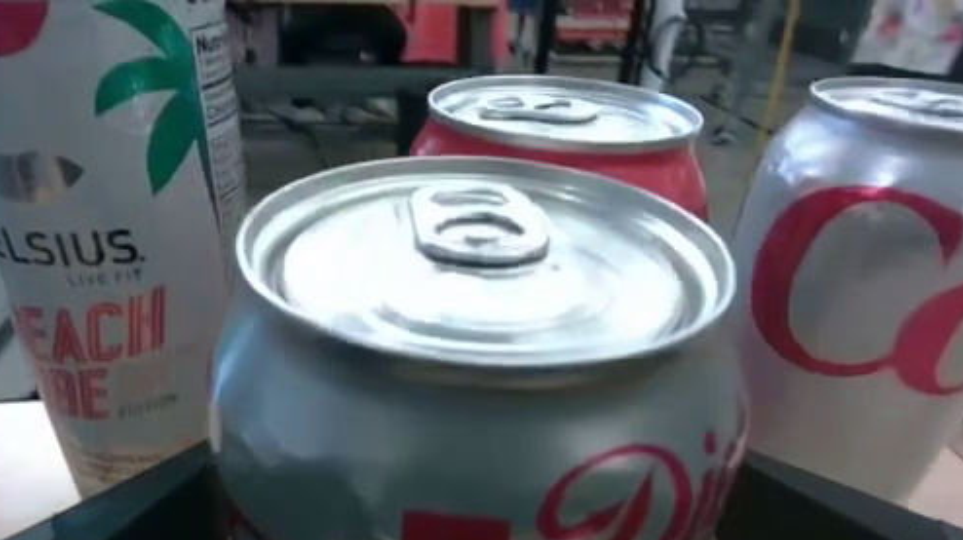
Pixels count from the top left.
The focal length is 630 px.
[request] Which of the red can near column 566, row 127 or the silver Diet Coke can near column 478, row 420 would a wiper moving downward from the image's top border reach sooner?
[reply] the red can
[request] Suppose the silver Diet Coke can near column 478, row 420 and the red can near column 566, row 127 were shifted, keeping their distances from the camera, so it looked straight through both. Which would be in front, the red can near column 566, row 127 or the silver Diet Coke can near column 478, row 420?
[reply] the silver Diet Coke can
